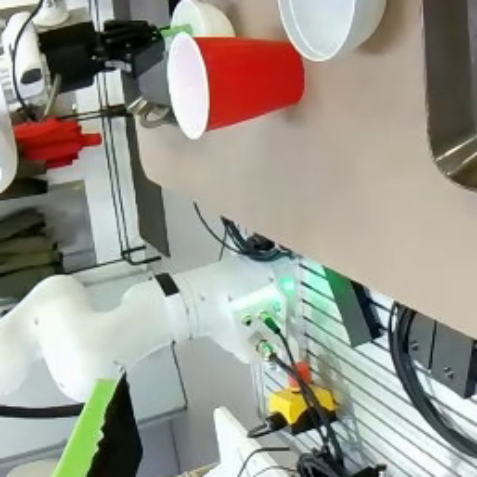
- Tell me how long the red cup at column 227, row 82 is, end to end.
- 0.130 meters
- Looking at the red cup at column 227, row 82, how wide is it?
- 0.077 meters
